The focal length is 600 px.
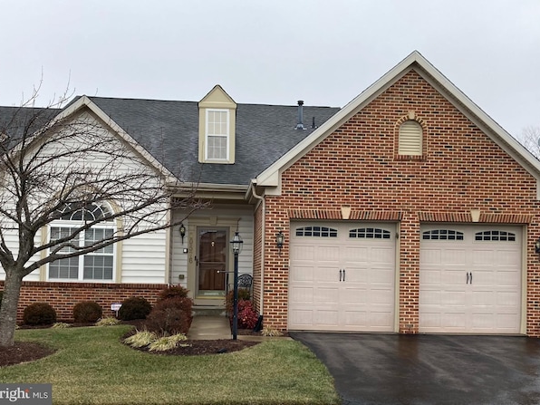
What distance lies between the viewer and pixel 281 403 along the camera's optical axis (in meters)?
7.00

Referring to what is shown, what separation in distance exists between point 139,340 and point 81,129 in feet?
18.9

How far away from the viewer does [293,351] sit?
10.1 meters

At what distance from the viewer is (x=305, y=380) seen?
26.5 feet

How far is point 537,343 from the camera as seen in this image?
12.1m

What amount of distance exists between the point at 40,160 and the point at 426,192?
9.05 metres

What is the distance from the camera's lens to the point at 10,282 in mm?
9992

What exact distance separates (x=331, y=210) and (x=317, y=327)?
261cm

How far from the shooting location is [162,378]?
8.17 meters

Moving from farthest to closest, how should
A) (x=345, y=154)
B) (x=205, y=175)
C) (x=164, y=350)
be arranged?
(x=205, y=175) > (x=345, y=154) > (x=164, y=350)

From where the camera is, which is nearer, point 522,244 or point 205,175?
point 522,244

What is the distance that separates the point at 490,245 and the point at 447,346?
10.3 ft

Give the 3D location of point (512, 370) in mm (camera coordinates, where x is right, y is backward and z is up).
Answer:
(3788, -9320, -2620)

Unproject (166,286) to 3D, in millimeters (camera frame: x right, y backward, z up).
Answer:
(-2542, -14708, -2066)

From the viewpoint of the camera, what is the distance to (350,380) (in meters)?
8.32

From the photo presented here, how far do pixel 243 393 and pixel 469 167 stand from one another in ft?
27.2

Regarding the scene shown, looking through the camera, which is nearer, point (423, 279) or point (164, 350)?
point (164, 350)

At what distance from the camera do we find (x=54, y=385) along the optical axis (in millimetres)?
7670

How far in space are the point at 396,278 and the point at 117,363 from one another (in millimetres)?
6649

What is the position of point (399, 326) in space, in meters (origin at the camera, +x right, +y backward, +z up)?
(2.82, -13.06, -2.71)

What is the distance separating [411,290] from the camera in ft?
42.8

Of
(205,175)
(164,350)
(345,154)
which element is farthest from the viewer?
(205,175)

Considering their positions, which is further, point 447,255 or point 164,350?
point 447,255
